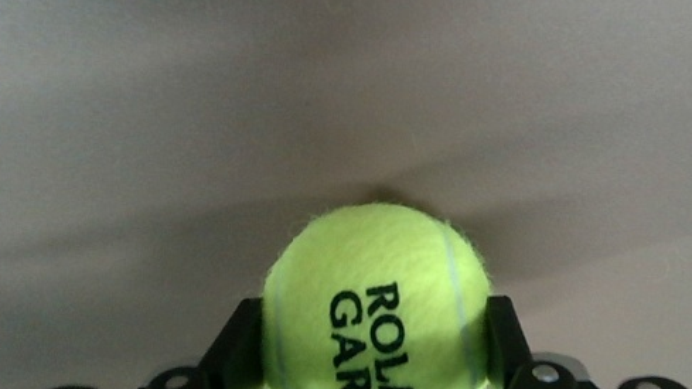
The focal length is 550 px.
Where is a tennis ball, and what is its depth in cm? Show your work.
Pixel: (375, 351)
Edges: (263, 331), (484, 331)
Size in pixels = 484 − 263 = 221 px
True size ≈ 5.6 cm
Distance from the camera = focal length × true size ÷ size in pixels = 550 × 5.6 ÷ 221 = 13.9 cm
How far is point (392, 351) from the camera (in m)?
0.13
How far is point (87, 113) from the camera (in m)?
0.16
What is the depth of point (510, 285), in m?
0.20
